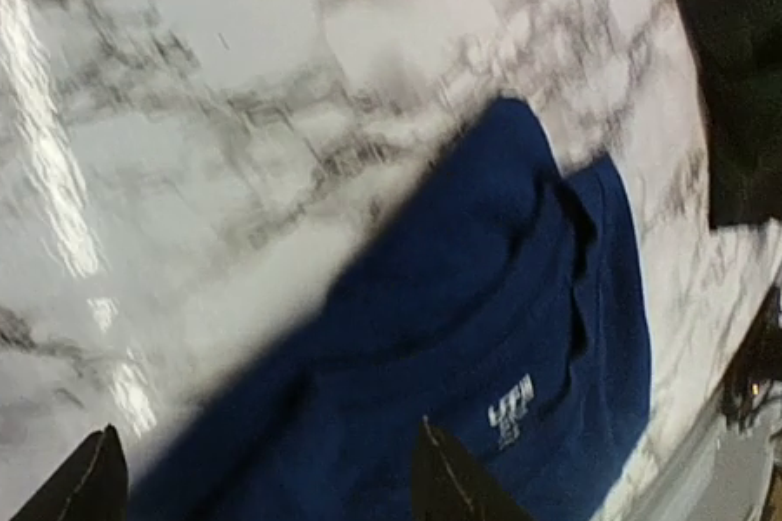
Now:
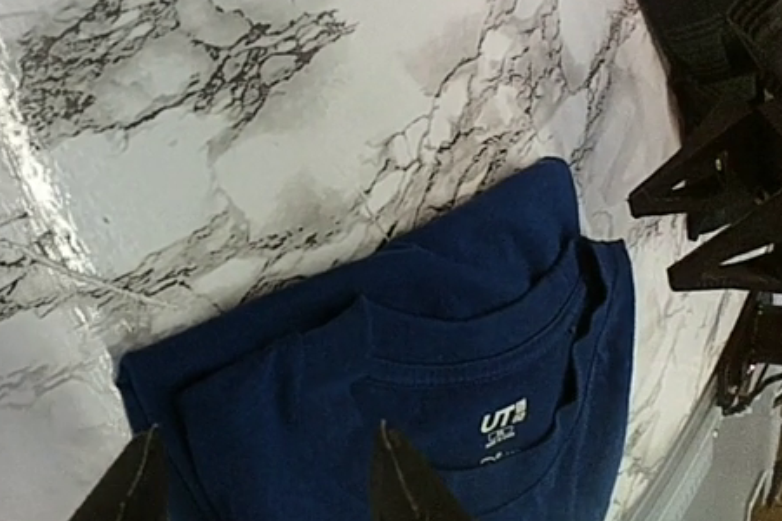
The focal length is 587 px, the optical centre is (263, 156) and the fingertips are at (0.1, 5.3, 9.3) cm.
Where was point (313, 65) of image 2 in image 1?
out of view
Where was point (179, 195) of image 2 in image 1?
[291, 36]
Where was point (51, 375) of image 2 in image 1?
[149, 182]
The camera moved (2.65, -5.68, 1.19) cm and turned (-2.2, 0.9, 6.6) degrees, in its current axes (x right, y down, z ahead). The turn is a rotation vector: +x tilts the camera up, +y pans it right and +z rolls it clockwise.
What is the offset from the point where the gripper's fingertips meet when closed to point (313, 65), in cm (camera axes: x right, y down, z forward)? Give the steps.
Match in image 1: out of view, so can't triangulate
Depth by eye ≈ 19.9 cm
Right of the camera = (x − centre x) × depth / focal length = (313 − 263) × 19.9 / 587 = 1.7 cm
Down from the camera = (y − centre y) × depth / focal length = (65 − 156) × 19.9 / 587 = -3.1 cm
From the fingertips = (right, down, depth) − fingertips = (1.7, -3.1, 19.9) − (0.1, 5.3, 9.3) = (1.6, -8.4, 10.6) cm
Between the fingers? no
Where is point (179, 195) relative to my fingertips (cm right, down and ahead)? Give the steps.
Match in image 1: (291, 36)
Lens distortion: small
Without the rotation = (291, 36) rotated by (2.2, -0.9, -6.6) degrees = (267, 11)
Parallax in y = 11 − 195 = -184 px
Pixels from centre = 11 − 156 = -145 px
Depth = (focal length × move down − pixels from centre × move ahead) / parallax = (587 × (-5.68) − (-145) × 1.19) / (-184) = (-3334.16 − (-172.55)) / (-184) = -3161.61 / (-184) = 17.2 cm
Right of the camera = (x − centre x) × depth / focal length = (179 − 263) × 17.2 / 587 = -2.5 cm
Down from the camera = (y − centre y) × depth / focal length = (195 − 156) × 17.2 / 587 = 1.1 cm
From the fingertips = (right, down, depth) − fingertips = (-2.5, 1.1, 17.2) − (0.1, 5.3, 9.3) = (-2.6, -4.2, 7.9) cm
Between the fingers? no
